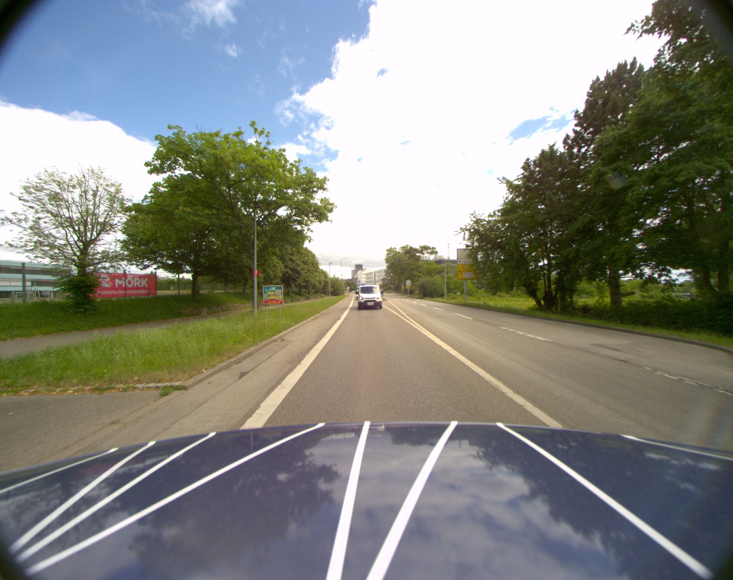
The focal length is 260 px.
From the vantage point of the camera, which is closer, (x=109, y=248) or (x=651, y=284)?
(x=651, y=284)

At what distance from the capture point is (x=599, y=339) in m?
8.67

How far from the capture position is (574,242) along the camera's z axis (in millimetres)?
17327

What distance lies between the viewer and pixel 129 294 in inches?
669

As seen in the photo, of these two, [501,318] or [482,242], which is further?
[482,242]

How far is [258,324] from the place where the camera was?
10.7 meters

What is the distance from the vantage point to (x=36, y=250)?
10.7 metres

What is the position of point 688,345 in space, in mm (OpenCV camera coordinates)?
(9311, 1519, 7473)

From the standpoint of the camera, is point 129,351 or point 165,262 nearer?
point 129,351

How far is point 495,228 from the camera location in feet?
78.7

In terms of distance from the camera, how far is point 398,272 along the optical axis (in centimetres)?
7288

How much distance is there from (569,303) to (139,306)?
103 feet

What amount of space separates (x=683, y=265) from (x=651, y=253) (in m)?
3.46

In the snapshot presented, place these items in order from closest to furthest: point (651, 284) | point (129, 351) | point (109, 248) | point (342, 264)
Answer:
point (129, 351)
point (651, 284)
point (109, 248)
point (342, 264)

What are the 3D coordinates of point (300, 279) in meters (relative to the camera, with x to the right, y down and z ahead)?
(-10.20, -2.01, 38.86)

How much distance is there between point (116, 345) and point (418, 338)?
8.42 metres

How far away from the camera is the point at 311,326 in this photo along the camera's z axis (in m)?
12.2

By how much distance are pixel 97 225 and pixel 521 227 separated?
25225 millimetres

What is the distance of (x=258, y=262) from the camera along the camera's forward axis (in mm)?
16570

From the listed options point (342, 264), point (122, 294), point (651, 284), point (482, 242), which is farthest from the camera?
point (342, 264)

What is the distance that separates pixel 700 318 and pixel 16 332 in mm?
28795

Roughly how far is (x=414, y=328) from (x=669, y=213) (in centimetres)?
1084

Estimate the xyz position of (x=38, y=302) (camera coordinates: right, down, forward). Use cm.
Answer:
(-1576, 44, 1230)
